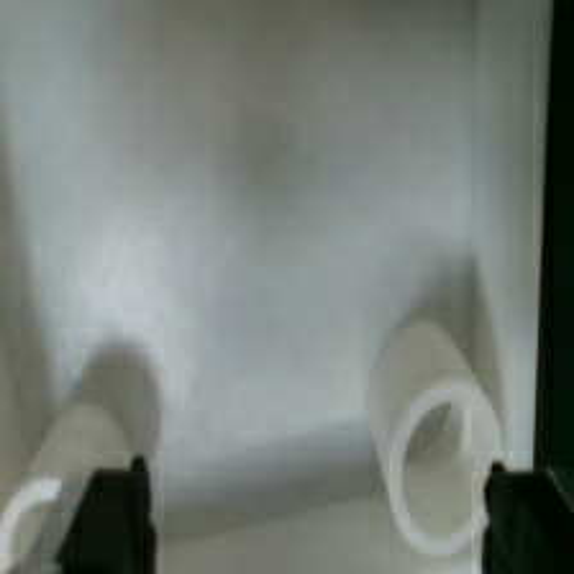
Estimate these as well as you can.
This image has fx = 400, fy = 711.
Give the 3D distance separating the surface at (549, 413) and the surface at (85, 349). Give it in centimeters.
Around 16.0 cm.

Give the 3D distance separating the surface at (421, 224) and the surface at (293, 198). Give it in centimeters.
Around 4.2 cm.

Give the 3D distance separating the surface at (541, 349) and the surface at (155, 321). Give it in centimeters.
Around 13.1 cm.

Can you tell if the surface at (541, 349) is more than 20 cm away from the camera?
No.

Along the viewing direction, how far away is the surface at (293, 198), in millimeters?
Around 127 mm.

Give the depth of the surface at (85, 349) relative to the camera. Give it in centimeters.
Around 13.4 cm.

